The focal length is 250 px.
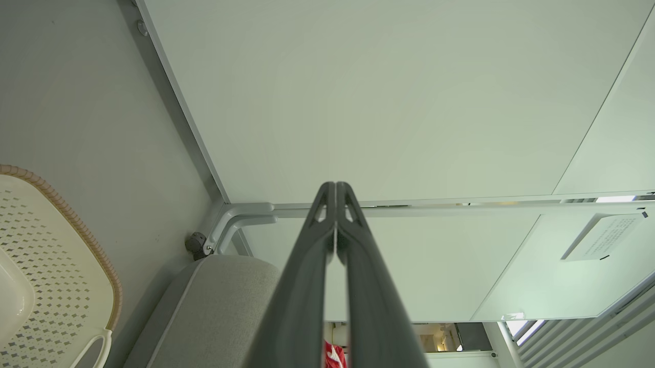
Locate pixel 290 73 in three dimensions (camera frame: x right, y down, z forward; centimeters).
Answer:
(-9.2, -25.8, 61.8)

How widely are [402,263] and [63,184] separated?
1129mm

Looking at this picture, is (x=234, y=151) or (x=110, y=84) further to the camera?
(x=234, y=151)

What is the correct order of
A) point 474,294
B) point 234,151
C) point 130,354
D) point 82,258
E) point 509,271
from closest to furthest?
point 82,258 < point 130,354 < point 234,151 < point 509,271 < point 474,294

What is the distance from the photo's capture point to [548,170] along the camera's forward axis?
2.536 feet

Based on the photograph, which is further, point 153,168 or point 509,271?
point 509,271

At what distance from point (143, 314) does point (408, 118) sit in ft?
2.77

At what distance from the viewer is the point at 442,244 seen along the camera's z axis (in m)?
1.02

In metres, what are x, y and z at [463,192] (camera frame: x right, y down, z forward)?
(0.463, 0.051, 0.851)

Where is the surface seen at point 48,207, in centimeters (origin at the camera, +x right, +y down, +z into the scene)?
(-36.0, 3.8, 30.2)

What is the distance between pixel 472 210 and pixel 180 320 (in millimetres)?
934

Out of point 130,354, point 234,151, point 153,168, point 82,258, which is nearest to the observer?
point 82,258

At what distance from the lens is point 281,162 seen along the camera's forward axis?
0.80m

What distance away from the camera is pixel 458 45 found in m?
0.56

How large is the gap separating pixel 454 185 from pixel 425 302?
0.83 metres

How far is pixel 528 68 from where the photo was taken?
0.58m

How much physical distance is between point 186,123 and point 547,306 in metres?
1.98

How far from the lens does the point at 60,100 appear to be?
16.92 inches

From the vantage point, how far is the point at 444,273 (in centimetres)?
115.5

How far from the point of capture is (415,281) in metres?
1.21

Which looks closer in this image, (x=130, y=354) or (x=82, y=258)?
(x=82, y=258)

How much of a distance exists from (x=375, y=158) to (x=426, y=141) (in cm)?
15.2

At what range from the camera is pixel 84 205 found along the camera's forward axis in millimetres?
472
